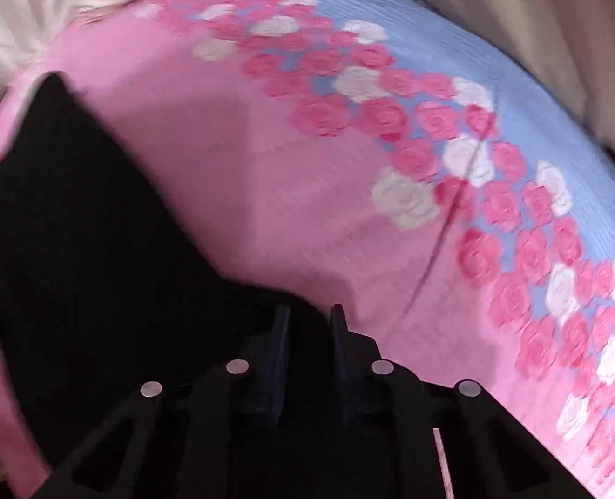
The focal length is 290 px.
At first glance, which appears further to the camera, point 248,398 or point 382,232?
point 382,232

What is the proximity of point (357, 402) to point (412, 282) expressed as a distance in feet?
0.242

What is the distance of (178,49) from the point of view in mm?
198

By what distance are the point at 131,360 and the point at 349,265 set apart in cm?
12.3

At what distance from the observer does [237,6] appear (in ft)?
0.700

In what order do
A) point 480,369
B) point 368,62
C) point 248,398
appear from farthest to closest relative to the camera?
point 368,62
point 480,369
point 248,398

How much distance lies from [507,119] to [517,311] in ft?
0.426

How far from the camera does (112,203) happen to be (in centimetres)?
14.9

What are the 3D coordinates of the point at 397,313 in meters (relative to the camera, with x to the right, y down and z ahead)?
(0.041, 0.029, 0.126)

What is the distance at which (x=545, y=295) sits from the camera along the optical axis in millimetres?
119

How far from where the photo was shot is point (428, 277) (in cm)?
12.9

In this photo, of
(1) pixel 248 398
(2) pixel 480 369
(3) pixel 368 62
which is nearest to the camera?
(1) pixel 248 398

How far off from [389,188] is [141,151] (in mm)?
160

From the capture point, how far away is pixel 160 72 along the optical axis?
0.621 ft

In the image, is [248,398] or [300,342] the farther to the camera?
[300,342]

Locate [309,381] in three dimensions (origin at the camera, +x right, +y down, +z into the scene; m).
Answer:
(0.001, 0.059, 0.120)

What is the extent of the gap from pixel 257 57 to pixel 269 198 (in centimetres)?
12.5

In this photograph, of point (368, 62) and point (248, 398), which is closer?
point (248, 398)

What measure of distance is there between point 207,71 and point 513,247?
0.785 ft

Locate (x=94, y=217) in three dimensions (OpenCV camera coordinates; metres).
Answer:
(-0.133, -0.019, 0.143)

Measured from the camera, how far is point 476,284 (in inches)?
4.96

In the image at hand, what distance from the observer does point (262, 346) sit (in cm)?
9.4

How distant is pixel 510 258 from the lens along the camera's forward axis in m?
0.127
